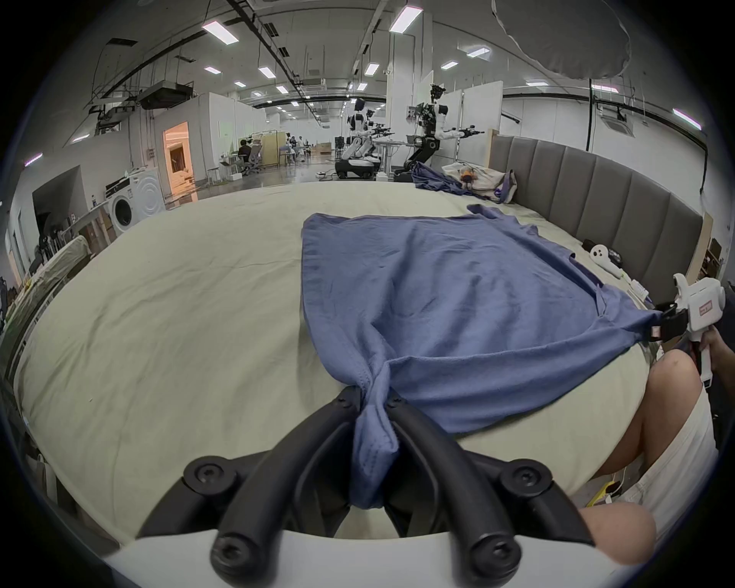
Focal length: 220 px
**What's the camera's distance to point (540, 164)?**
About 0.628 m from the camera.

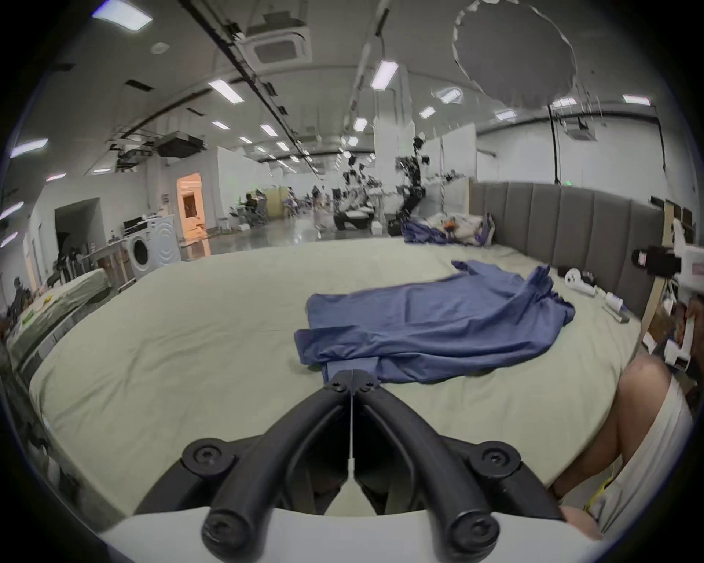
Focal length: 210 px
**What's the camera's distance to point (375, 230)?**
About 3.613 m from the camera.

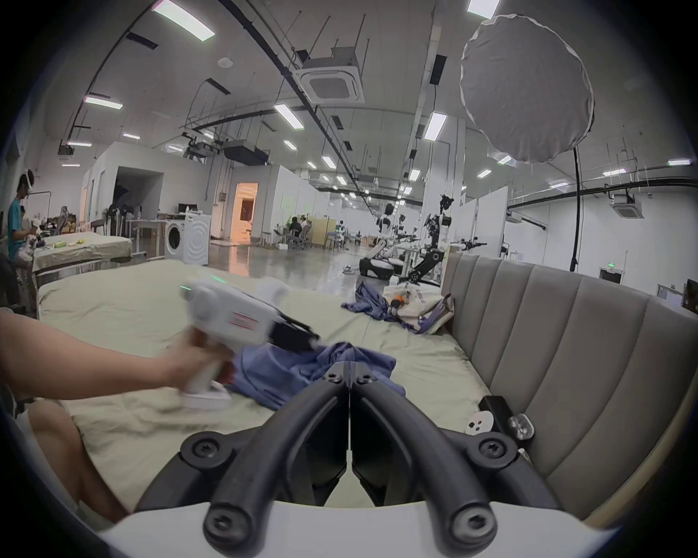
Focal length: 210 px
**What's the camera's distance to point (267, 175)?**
About 6.410 m from the camera.

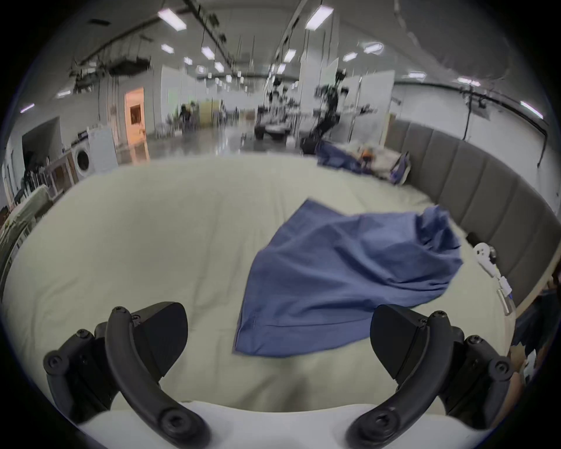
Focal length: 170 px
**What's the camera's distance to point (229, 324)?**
About 0.163 m from the camera.

